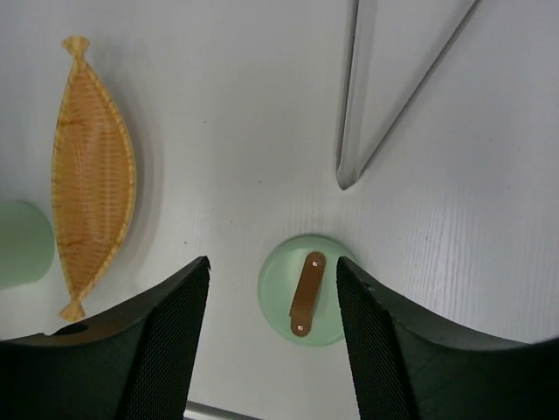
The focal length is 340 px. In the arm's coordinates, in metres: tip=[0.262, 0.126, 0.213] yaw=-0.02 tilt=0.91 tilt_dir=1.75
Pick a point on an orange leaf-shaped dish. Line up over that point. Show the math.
Orange leaf-shaped dish: at (93, 166)
Spot straight below the gripper: (320, 236)
Error right in the image ~ -0.263 m
Error up in the image ~ 0.076 m
Image right, in the arm's axes = (cos(yaw), sin(yaw)) = (cos(-0.02), sin(-0.02)) = (1.000, -0.020)
Image up, in the arm's axes = (-sin(yaw), cos(yaw)) = (0.020, 1.000)
Move = error right * image right + error up * image up = -0.263 * (1.000, -0.020) + 0.076 * (0.020, 1.000) = (-0.261, 0.081) m
New position = tip + move = (0.262, 0.126) + (-0.261, 0.081) = (0.001, 0.207) m
Length of the move = sqrt((-0.261)**2 + 0.081**2) = 0.273 m
Lined up before the move (within 0.02 m)? 0.273 >= 0.02, so no
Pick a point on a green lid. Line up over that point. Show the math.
Green lid: at (280, 273)
Spot straight below the gripper: (320, 236)
Error right in the image ~ -0.037 m
Error up in the image ~ -0.036 m
Image right, in the arm's axes = (cos(yaw), sin(yaw)) = (cos(-0.02), sin(-0.02)) = (1.000, -0.020)
Image up, in the arm's axes = (-sin(yaw), cos(yaw)) = (0.020, 1.000)
Move = error right * image right + error up * image up = -0.037 * (1.000, -0.020) + (-0.036) * (0.020, 1.000) = (-0.038, -0.035) m
New position = tip + move = (0.262, 0.126) + (-0.038, -0.035) = (0.224, 0.091) m
Length of the move = sqrt((-0.038)**2 + (-0.035)**2) = 0.052 m
Lined up before the move (within 0.02 m)? 0.052 >= 0.02, so no
